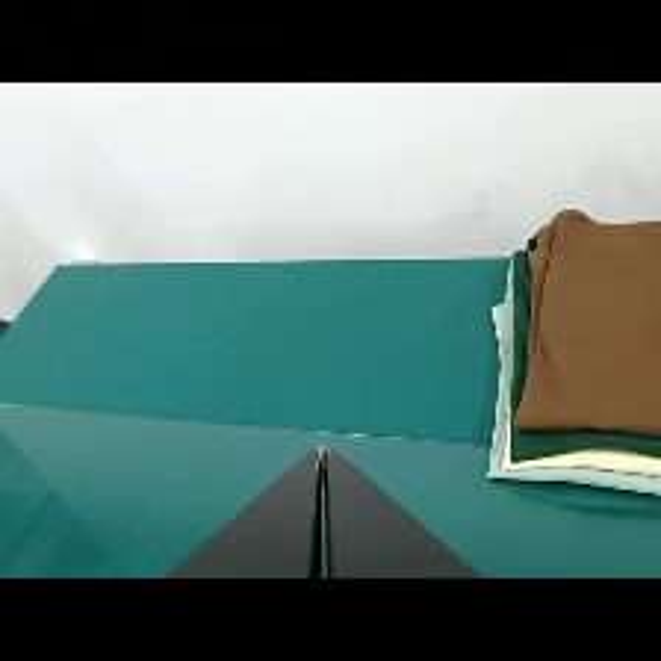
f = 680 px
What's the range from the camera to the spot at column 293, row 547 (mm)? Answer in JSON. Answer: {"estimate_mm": 114}
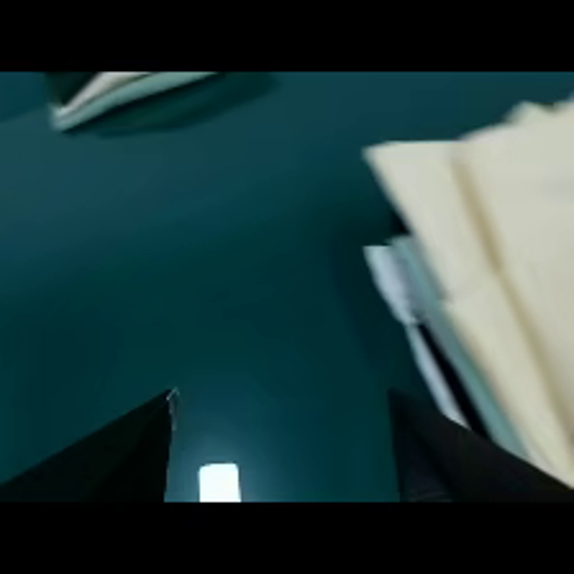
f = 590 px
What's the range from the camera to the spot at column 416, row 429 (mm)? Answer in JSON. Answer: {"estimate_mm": 150}
